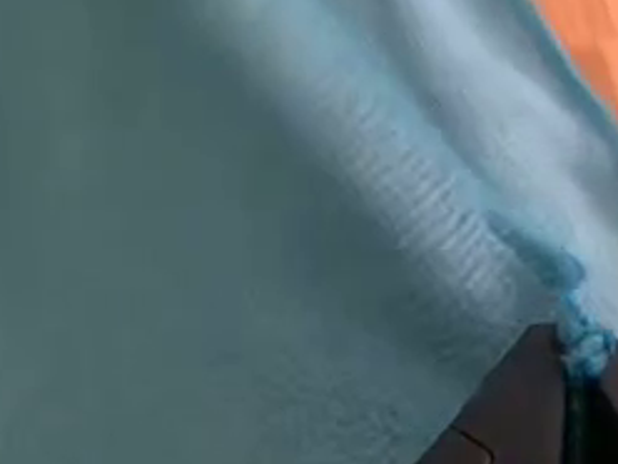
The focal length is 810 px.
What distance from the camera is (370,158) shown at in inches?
5.86

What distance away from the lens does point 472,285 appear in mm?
139

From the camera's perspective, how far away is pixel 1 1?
161 millimetres

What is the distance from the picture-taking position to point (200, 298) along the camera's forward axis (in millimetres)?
146

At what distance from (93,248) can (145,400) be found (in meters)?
0.028

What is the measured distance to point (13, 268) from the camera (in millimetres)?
145

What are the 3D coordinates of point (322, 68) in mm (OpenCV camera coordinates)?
(3, -31, 157)

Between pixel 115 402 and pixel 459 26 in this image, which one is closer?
pixel 115 402

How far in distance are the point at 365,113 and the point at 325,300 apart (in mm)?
36

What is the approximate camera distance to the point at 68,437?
0.449 ft

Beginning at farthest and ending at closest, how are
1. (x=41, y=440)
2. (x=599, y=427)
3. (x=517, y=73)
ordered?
(x=517, y=73) > (x=41, y=440) > (x=599, y=427)

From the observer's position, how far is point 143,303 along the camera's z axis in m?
0.145

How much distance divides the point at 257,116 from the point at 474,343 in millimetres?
58

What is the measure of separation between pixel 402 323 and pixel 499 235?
0.078 ft

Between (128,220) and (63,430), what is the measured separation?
0.117 ft

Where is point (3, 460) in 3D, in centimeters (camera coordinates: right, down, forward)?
(-4.5, 3.4, 13.5)

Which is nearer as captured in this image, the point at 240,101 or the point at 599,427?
the point at 599,427

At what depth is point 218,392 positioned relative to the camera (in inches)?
5.56

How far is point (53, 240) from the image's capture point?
147 millimetres

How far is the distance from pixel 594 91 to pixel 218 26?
81mm

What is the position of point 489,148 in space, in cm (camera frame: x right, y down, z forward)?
(3.6, -1.7, 15.9)

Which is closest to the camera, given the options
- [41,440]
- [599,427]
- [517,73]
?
[599,427]
